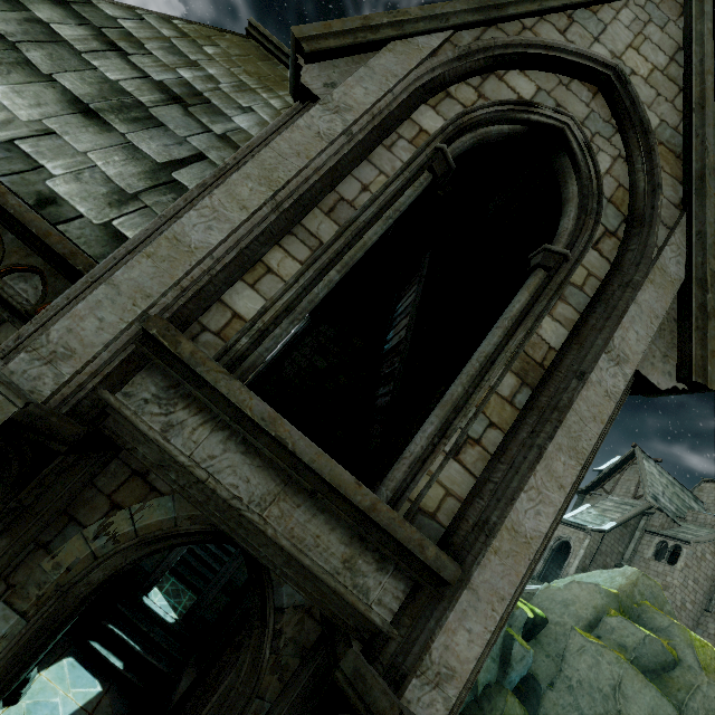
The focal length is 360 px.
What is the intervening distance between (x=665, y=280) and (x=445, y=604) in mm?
3912

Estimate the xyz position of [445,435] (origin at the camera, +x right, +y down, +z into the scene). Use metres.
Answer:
(0.81, 0.72, 3.32)

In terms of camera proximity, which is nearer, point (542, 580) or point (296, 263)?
point (296, 263)

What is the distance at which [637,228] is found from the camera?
13.4 feet

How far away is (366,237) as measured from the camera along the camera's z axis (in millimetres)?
3697

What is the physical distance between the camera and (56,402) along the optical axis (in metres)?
2.57

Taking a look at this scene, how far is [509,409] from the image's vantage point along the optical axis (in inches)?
135

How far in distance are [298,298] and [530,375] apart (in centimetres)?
237

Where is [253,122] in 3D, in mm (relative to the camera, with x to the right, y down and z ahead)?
(-1827, -4114, 6254)

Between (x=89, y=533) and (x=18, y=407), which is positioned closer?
(x=18, y=407)

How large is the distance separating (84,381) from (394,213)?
3.19 metres

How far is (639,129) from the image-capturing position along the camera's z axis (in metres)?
4.37

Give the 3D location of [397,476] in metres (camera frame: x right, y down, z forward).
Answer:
(0.36, 1.09, 3.27)

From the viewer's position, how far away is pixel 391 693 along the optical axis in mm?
2572

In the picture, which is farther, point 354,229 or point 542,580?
point 542,580

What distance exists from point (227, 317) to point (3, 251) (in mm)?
2484

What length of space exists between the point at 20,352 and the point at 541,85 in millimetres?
6016

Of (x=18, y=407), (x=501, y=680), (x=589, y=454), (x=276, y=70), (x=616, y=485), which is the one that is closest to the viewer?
(x=18, y=407)

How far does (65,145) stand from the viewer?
431 centimetres

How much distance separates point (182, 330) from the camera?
9.77ft

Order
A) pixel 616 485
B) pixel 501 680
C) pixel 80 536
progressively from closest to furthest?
pixel 80 536, pixel 501 680, pixel 616 485

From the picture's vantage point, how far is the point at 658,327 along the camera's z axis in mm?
3771

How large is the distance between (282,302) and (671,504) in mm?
42822
